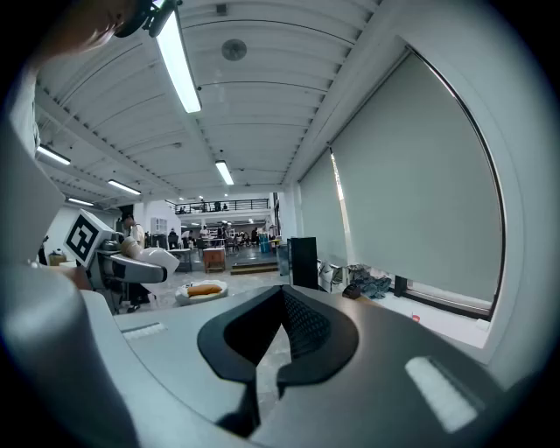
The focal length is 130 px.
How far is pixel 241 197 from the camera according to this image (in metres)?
5.520

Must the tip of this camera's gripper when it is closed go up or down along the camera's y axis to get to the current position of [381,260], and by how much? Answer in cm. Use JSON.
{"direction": "down", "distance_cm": 39.6}

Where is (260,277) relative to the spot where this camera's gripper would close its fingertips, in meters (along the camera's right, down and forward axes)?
(-0.559, 1.517, 3.296)

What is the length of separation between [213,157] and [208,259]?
331.1 centimetres

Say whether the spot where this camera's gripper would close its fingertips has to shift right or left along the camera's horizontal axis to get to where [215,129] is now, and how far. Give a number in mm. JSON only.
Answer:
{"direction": "left", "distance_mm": 1084}

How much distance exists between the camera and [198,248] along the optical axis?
4.961 meters

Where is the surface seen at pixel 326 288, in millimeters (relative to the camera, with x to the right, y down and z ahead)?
(770, 1151, 2022)

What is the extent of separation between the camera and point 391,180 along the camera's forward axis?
104.3 centimetres

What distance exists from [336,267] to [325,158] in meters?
1.975

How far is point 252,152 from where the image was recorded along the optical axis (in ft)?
8.850

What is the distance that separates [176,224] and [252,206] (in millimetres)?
3941

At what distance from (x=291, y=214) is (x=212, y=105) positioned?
3263 mm

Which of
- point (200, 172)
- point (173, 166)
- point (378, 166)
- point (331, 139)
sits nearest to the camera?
point (378, 166)

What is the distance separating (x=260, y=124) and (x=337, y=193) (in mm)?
1706

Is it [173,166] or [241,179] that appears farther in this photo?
[241,179]

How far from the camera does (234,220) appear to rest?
17.715ft

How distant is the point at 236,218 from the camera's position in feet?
17.692

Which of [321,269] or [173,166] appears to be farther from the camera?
[173,166]

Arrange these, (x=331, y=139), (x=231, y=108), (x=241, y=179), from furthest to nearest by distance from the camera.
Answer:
(x=241, y=179), (x=331, y=139), (x=231, y=108)

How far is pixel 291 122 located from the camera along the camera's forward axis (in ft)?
6.274

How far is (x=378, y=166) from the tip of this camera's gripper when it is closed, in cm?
162.3

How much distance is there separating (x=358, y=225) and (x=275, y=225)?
426.2 centimetres

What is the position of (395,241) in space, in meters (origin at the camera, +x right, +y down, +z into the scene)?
(1.117, 0.214, 1.054)

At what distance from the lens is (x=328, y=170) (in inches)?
86.06

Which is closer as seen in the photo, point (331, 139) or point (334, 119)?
point (334, 119)

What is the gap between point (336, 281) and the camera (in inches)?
66.49

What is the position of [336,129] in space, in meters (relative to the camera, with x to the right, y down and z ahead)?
(0.834, -1.362, 1.685)
